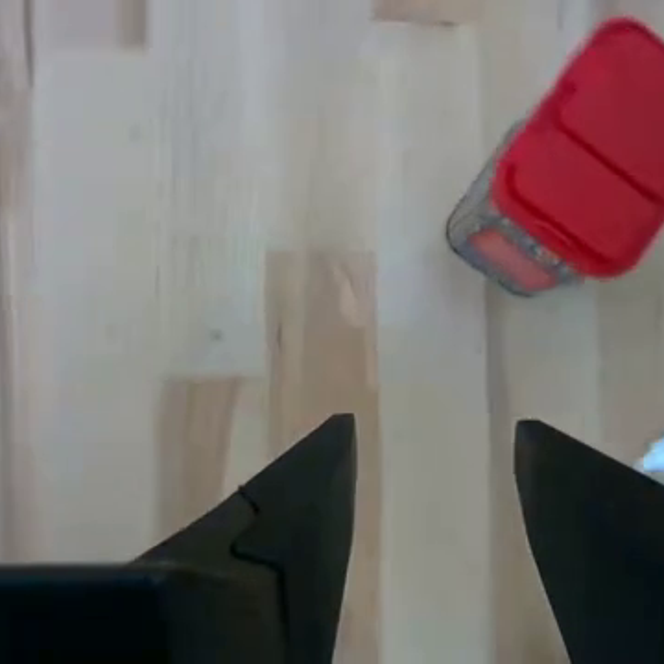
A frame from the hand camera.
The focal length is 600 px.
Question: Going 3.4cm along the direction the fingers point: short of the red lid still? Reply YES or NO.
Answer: YES.

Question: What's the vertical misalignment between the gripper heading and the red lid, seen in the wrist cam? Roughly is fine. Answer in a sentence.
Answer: Looking through the wrist camera, the vertical separation between the gripper's forward line and the red lid is 5cm up.

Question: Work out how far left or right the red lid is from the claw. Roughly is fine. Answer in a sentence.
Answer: The left/right displacement of the red lid relative to the tool tip is 5cm to the right.

